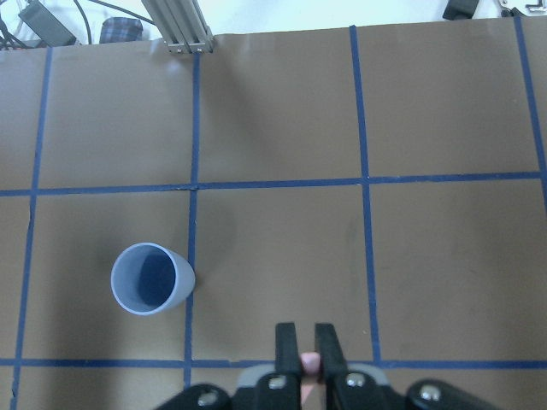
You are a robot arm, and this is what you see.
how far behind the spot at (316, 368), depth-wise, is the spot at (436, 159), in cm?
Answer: 40.6 centimeters.
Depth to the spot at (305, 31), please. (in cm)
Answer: 60.1 centimeters.
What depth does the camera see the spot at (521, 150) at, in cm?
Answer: 53.8 centimeters.
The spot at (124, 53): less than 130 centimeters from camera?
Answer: Yes.
